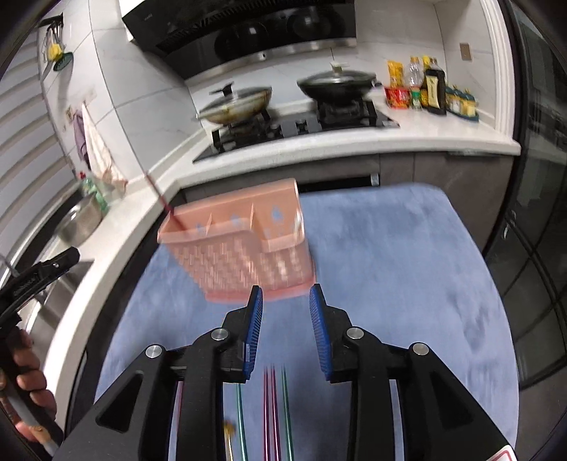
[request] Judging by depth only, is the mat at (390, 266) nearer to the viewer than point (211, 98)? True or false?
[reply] True.
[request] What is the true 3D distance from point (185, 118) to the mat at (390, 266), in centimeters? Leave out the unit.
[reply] 115.0
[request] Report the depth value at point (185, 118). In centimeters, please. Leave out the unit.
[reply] 94.6
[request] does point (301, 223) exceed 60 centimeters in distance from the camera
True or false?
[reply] False.
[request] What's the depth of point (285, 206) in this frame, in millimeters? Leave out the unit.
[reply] 285
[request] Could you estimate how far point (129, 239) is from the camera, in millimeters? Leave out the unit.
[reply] 479
